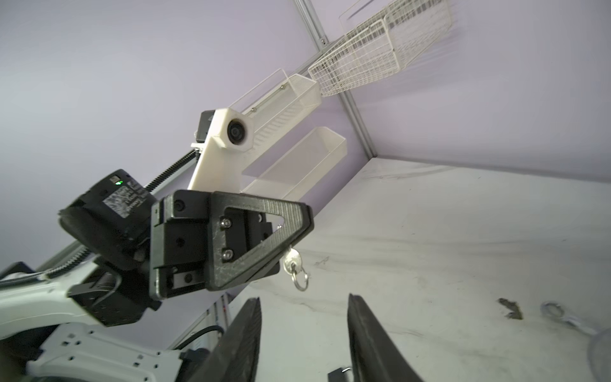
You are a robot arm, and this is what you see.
Looking down the gripper's axis, the fingertips are behind the silver key at (292, 263) by 41 millimetres.
I need to move sideways to line up with the silver key at (292, 263), and the move is 5 millimetres to the left.
